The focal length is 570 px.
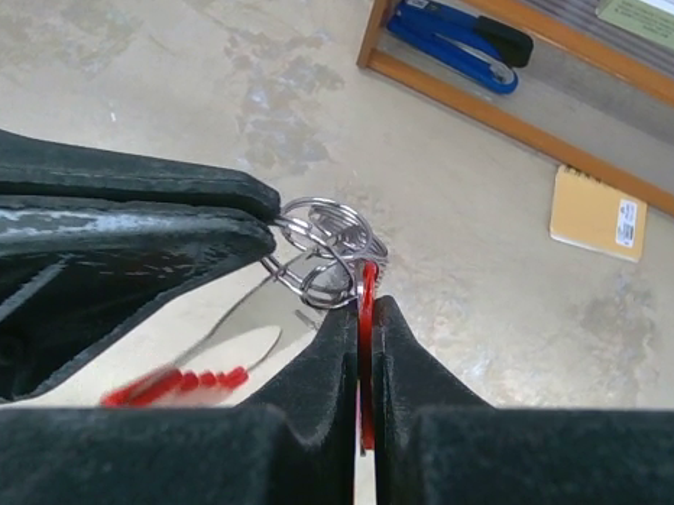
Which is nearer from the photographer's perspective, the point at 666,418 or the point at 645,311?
the point at 666,418

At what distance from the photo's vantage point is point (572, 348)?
1.794 ft

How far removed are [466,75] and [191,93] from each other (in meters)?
0.29

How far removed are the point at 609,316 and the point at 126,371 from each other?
1.512ft

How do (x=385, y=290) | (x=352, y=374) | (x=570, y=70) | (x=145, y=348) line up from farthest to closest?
(x=570, y=70), (x=385, y=290), (x=145, y=348), (x=352, y=374)

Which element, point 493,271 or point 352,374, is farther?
point 493,271

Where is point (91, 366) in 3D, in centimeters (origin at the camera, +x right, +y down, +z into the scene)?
(-20.4, 9.5, 48.4)

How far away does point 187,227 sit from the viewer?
0.10 meters

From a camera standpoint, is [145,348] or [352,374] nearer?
[352,374]

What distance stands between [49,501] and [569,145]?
2.069ft

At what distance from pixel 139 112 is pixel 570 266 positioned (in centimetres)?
45.4

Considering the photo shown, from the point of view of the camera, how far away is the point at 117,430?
35 millimetres

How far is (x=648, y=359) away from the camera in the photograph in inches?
21.84

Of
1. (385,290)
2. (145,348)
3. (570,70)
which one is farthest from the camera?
(570,70)

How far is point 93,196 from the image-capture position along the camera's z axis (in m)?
0.10

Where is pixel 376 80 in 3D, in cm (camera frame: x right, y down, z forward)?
(4.3, -18.2, 59.9)

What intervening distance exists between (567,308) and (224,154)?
1.218 feet

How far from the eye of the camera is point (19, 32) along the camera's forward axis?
0.56 meters

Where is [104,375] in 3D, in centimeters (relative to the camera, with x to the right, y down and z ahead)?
(-19.3, 10.2, 48.4)

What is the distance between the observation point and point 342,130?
22.70 inches

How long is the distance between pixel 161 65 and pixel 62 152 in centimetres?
51.4

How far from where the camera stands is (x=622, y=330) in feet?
1.83

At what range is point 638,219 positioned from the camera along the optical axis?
0.59 meters
